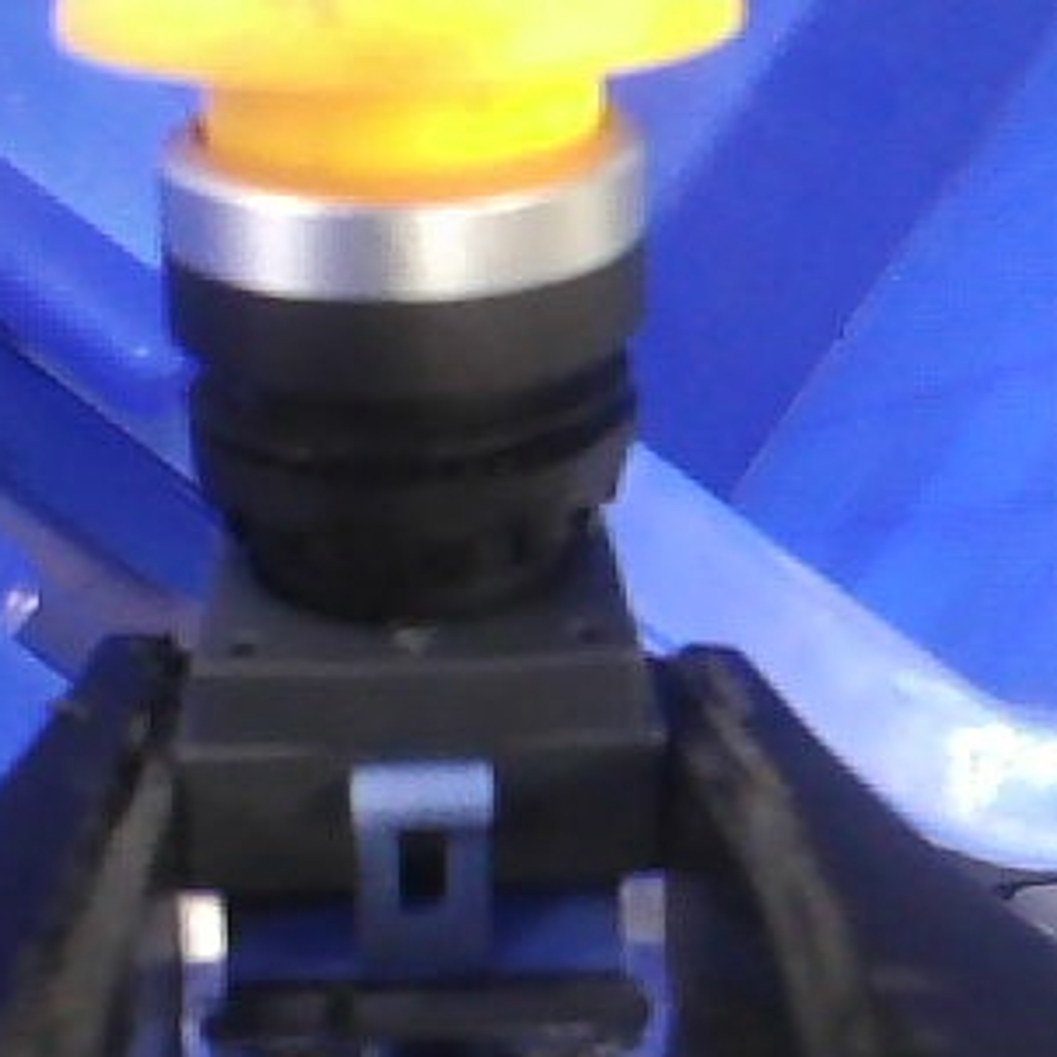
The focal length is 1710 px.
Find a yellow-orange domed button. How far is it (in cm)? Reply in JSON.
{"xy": [383, 43], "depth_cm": 9.0}
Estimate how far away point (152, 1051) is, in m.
0.10
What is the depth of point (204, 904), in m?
0.11
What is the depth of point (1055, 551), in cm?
21.1
